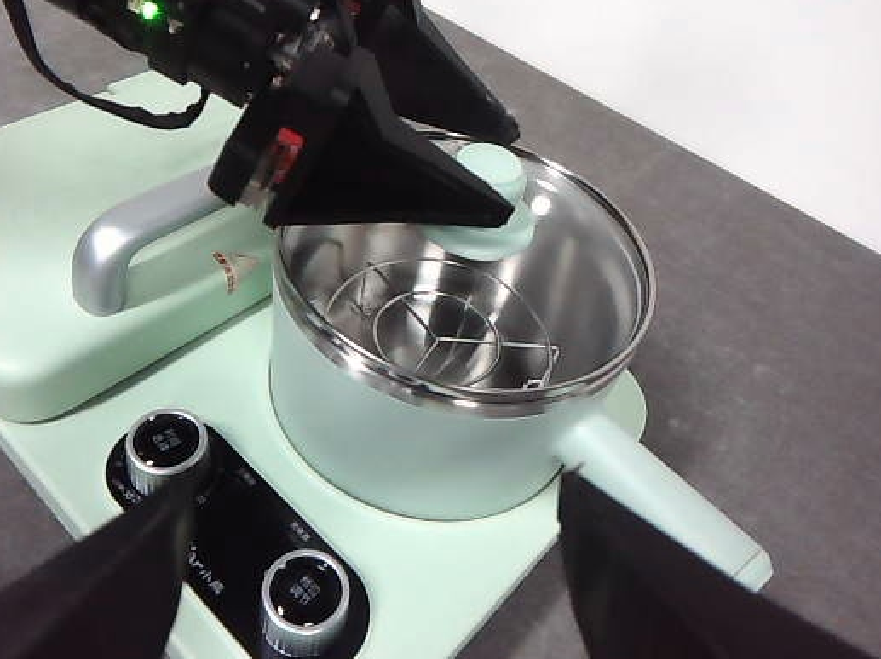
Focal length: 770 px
the small steamer at (445, 423) left/right of gripper = right
end effector approach offset of the small steamer at (445, 423) (m) = 0.144
